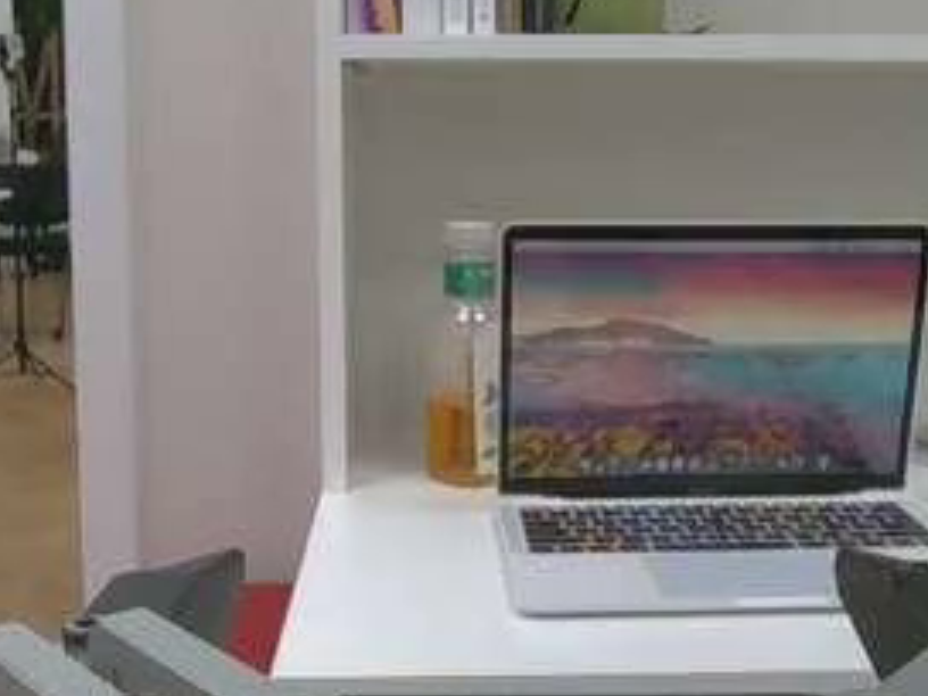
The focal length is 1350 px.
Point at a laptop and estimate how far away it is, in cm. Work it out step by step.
Position in the image: (711, 380)
Endpoints: (499, 421), (909, 421)
Span in the image = 909 − 499 = 410 px
Physical span ≈ 29.6 cm
Distance = focal length × physical span ÷ span in the image = 1350 × 29.6 ÷ 410 = 97.5 cm
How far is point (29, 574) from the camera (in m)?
3.088
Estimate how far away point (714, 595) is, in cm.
78.4
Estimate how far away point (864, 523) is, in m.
0.915
